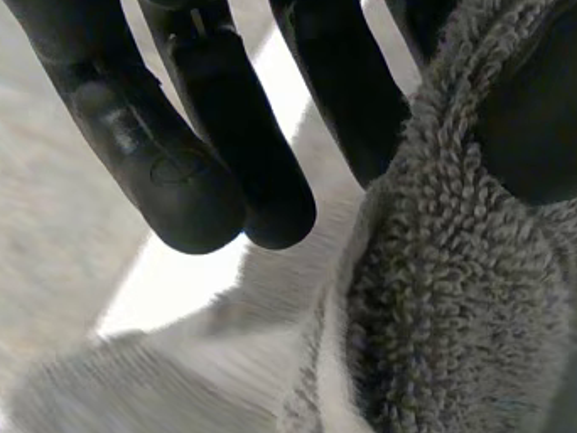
Checking: how far is the spot at pixel (172, 283) from my camera right now?

591mm

Give me the depth of the spot at pixel (164, 310).

579mm

Estimate depth: the spot at pixel (7, 223).

653mm

Please report the distance between the lens and the spot at pixel (161, 290).

606mm

Give the depth of the spot at pixel (78, 177) relative to the camera.

676mm

The spot at pixel (43, 246) — depth?

665mm

